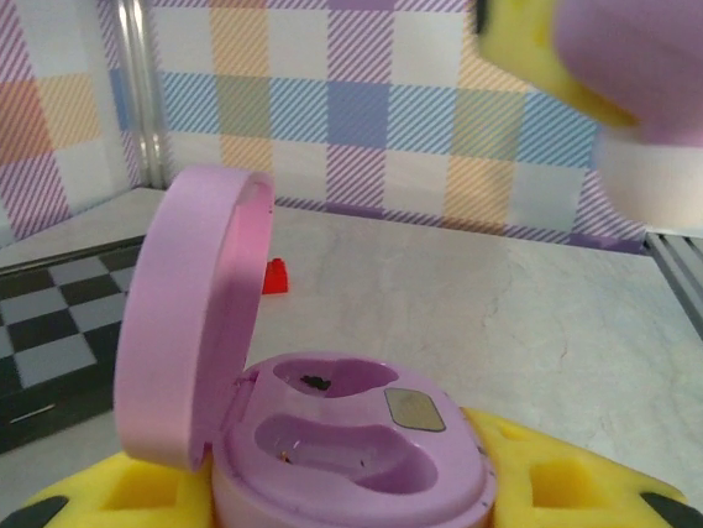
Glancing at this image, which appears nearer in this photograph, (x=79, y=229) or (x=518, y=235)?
(x=79, y=229)

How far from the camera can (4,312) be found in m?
0.35

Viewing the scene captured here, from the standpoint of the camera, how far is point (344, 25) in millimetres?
631

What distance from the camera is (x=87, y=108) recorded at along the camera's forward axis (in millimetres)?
661

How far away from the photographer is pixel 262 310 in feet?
1.43

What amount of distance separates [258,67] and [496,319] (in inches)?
19.32

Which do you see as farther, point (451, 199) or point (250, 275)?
point (451, 199)

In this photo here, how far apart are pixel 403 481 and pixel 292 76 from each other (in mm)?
687

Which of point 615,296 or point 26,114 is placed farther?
point 26,114

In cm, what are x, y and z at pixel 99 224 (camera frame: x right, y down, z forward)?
(-31.7, -5.0, 60.4)

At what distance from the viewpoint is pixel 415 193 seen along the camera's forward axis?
2.294ft

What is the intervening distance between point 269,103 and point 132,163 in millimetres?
247

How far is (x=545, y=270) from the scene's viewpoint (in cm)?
52.5

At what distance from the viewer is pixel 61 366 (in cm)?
29.6

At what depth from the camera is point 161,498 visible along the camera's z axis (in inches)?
2.57

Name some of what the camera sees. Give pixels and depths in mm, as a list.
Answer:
- charging case (330, 458): 68 mm

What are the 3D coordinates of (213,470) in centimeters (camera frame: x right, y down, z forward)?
(-1.8, 2.6, 6.2)

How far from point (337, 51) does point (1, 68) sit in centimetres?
39.7
